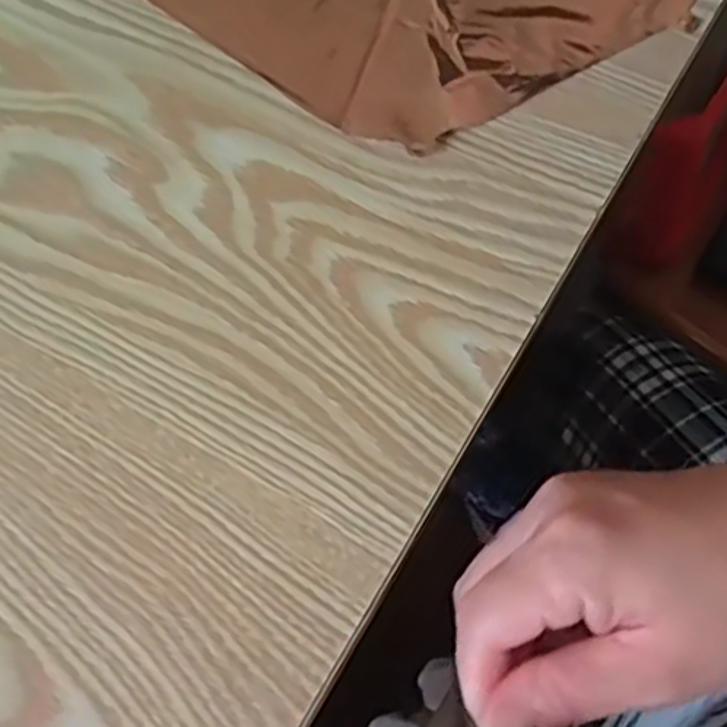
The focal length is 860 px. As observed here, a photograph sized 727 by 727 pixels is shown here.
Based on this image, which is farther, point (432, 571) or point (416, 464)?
point (432, 571)

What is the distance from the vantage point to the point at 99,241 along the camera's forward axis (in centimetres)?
35.8

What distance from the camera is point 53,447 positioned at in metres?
0.317

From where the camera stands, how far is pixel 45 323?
34.1cm

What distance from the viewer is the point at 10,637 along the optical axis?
287 millimetres

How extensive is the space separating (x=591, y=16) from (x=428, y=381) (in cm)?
21.3

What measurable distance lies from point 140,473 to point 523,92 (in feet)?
0.777

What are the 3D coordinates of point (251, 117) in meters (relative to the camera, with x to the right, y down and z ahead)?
(-0.051, -0.112, 0.386)

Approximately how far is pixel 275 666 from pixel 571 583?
0.318 ft

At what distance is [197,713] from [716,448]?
14.25 inches

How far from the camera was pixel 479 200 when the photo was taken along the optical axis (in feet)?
1.182

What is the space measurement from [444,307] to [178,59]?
0.185 m

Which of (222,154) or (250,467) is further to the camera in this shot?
(222,154)

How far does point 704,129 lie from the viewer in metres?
0.648

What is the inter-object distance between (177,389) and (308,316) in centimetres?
5.7

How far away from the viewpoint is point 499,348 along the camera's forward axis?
0.325m

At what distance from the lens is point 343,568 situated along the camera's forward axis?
29.0 cm

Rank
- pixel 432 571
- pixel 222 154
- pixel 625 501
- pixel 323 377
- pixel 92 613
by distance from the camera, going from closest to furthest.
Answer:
pixel 625 501 < pixel 92 613 < pixel 323 377 < pixel 222 154 < pixel 432 571

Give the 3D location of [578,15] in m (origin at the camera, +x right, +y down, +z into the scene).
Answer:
(0.105, -0.170, 0.405)

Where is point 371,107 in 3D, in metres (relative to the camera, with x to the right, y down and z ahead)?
(0.004, -0.117, 0.384)

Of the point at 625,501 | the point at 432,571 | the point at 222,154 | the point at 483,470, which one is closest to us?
the point at 625,501

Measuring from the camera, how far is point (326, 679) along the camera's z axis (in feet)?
0.903

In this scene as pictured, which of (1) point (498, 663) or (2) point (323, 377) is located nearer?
(1) point (498, 663)
